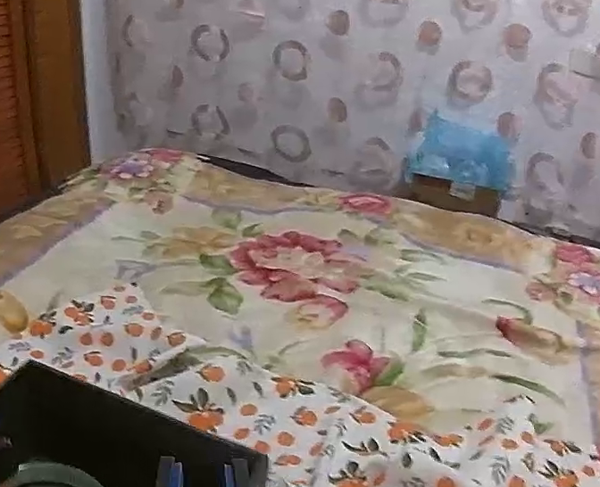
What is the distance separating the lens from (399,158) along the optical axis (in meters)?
2.002

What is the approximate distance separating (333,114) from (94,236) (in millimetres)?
1192

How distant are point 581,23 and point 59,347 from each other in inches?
71.85

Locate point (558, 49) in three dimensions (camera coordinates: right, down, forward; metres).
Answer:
(0.899, -0.689, 1.663)

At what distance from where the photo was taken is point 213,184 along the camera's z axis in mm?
1356

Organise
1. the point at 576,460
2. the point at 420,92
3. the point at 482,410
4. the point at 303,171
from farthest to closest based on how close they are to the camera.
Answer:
the point at 303,171 > the point at 420,92 > the point at 482,410 > the point at 576,460

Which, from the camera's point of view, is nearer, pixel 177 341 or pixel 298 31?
pixel 177 341

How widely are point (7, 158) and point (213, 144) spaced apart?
107.6 centimetres

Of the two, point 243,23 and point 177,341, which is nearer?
point 177,341

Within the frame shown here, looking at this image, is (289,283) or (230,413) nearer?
(230,413)

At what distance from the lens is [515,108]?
180.0 cm

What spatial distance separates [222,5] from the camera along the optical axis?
192.7 centimetres

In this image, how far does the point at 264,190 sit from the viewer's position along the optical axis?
135.7 centimetres

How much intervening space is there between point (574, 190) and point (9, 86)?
177.0 cm

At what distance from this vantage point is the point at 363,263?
1085 mm

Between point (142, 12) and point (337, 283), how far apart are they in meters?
1.572

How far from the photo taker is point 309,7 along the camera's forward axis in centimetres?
185.6

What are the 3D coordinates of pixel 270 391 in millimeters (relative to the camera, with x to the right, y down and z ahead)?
(-37, 188, 687)

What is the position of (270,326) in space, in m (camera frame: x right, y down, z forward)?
(-0.045, 0.130, 0.854)

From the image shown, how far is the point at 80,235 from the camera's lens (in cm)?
102.9

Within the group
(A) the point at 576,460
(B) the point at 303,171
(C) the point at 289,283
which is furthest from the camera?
(B) the point at 303,171

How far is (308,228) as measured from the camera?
47.42 inches

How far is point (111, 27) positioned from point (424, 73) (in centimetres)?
124.3
